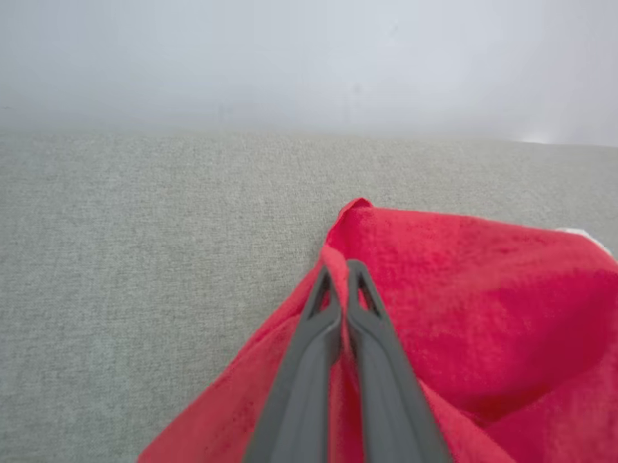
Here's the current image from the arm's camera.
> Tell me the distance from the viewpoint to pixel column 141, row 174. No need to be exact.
About 21 centimetres
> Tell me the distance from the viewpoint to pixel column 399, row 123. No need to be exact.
About 55 centimetres
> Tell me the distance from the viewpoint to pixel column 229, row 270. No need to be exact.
About 17 centimetres
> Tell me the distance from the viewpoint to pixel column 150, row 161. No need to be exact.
About 21 centimetres
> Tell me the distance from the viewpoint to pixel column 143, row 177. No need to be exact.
About 21 centimetres
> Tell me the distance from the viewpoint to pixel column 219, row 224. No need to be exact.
About 19 centimetres
